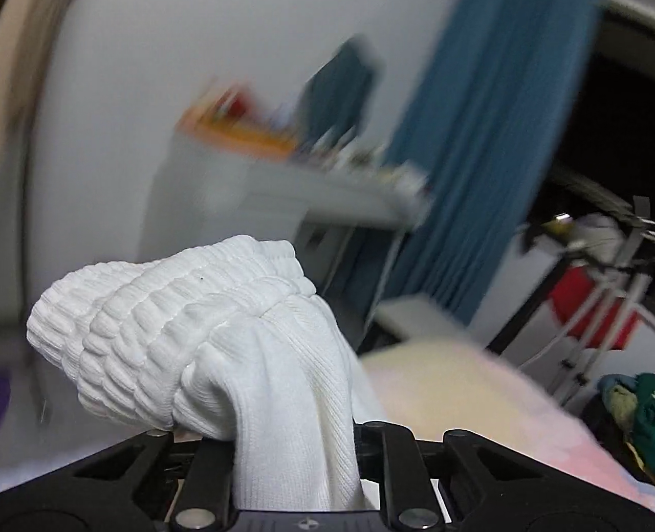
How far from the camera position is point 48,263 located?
3.283 feet

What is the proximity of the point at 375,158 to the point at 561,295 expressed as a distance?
39.88 inches

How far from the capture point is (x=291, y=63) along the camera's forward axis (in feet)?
4.33

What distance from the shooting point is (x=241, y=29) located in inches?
43.27

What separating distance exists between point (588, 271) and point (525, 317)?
46.0 centimetres

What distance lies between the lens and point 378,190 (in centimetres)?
149.4

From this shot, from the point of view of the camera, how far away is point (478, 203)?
5.756 ft

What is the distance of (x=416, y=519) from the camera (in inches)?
2.19

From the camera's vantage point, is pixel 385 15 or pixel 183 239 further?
pixel 385 15

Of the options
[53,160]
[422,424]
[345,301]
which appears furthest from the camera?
[345,301]

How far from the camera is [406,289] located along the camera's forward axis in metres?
2.00

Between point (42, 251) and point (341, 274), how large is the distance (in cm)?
161.2

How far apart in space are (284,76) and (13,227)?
107.7cm

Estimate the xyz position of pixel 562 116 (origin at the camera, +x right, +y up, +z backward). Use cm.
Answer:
(113.2, 76.3, -150.2)

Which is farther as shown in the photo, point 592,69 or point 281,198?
point 592,69

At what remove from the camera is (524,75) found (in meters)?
1.54

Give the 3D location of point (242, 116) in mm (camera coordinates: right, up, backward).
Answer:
(-254, 468, -1104)

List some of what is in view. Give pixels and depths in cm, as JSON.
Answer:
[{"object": "grey desk", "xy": [305, 184], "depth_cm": 120.2}]
